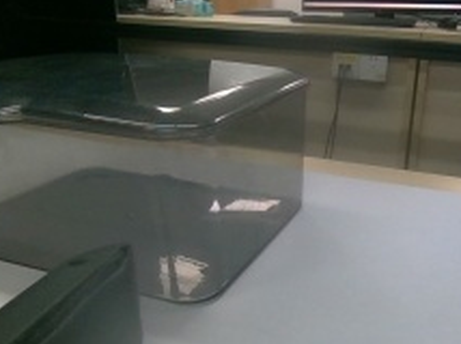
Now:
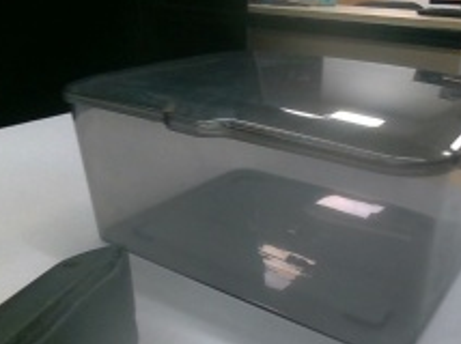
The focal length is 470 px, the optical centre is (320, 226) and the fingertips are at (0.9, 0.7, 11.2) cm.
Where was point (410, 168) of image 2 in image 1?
[181, 133]
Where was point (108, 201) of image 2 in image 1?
out of view
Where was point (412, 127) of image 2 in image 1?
[189, 101]
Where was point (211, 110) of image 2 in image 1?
[6, 100]
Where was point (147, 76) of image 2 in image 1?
out of view
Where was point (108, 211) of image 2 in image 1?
out of view
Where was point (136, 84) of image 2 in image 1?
out of view
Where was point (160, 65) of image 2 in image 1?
out of view
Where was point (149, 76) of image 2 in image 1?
out of view
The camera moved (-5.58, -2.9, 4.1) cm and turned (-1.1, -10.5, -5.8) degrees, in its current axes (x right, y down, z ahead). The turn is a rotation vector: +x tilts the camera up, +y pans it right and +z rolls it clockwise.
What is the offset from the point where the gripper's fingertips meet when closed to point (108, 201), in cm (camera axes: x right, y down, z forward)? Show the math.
Match in image 1: out of view, so can't triangulate
Depth ≈ 28.7 cm
Right of the camera = (x - centre x) * depth / focal length = (108 - 320) * 28.7 / 470 = -12.9 cm
Down from the camera = (y - centre y) * depth / focal length = (201 - 226) * 28.7 / 470 = -1.5 cm
From the fingertips = (right, down, depth) - fingertips = (-12.9, -1.5, 28.7) - (0.9, 0.7, 11.2) = (-13.8, -2.2, 17.5) cm
Between the fingers? no
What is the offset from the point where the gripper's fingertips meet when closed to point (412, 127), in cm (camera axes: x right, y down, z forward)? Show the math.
Match in image 1: (189, 101)
Lens distortion: small
With the camera's turn undone = (189, 101) rotated by (1.1, 10.5, 5.8) degrees = (291, 87)
Shift in x = 291 - 412 = -121 px
Pixels from centre = 291 - 320 = -29 px
Depth = (focal length * move right - pixels from centre * move ahead) / shift = (470 * (-5.58) - (-29) * 4.1) / (-121) = (-2622.6 - (-118.9)) / (-121) = -2503.7 / (-121) = 20.7 cm
Right of the camera = (x - centre x) * depth / focal length = (412 - 320) * 20.7 / 470 = 4.1 cm
Down from the camera = (y - centre y) * depth / focal length = (127 - 226) * 20.7 / 470 = -4.4 cm
From the fingertips = (right, down, depth) - fingertips = (4.1, -4.4, 20.7) - (0.9, 0.7, 11.2) = (3.2, -5.1, 9.5) cm
Between the fingers? no
